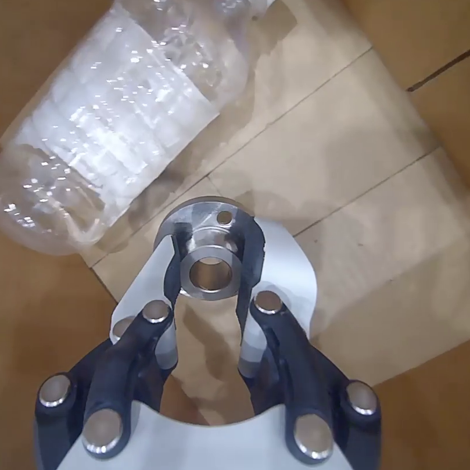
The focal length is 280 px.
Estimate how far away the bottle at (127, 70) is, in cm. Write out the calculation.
Real size: about 6.5 cm
Edges: (86, 37), (201, 130)
Apparent size = sqrt((201 - 86)^2 + (130 - 37)^2) = 148 px
Distance = focal length * real size / apparent size = 280 * 6.5 / 148 = 12.3 cm
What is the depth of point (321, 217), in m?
0.16
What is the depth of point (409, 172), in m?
0.15
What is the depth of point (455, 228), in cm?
14.7
